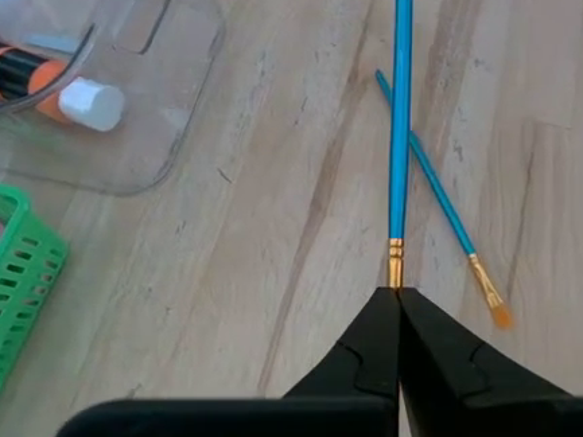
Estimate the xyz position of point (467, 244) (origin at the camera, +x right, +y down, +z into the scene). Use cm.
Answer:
(9.8, 1.4, 23.1)

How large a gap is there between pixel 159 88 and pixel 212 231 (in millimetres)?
107

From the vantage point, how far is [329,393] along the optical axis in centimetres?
5.8

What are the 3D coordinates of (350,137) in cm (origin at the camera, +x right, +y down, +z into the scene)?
(3.7, -4.9, 26.5)

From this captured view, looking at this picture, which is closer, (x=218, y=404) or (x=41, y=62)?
(x=218, y=404)

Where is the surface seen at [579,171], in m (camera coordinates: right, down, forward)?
(0.170, -0.028, 0.237)

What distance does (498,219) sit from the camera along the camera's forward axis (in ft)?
0.77

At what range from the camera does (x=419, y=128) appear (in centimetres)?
26.0

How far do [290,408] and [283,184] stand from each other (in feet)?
0.75

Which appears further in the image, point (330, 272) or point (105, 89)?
point (105, 89)

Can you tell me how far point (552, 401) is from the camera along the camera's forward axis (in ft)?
0.11

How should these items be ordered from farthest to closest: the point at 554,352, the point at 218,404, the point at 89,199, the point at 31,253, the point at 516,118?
1. the point at 89,199
2. the point at 516,118
3. the point at 31,253
4. the point at 554,352
5. the point at 218,404

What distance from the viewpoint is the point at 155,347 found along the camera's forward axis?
242mm

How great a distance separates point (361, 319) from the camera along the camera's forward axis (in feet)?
0.28

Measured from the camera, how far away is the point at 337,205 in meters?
0.25

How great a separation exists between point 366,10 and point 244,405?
0.31 meters

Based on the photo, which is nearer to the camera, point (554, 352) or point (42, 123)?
point (554, 352)

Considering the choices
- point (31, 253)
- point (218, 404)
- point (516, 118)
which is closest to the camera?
point (218, 404)

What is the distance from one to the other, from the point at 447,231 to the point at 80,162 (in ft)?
0.74

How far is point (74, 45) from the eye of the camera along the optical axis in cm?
31.8

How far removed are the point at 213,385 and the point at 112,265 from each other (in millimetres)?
90

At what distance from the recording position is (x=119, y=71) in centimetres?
30.5

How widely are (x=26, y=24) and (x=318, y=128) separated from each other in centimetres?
22.1
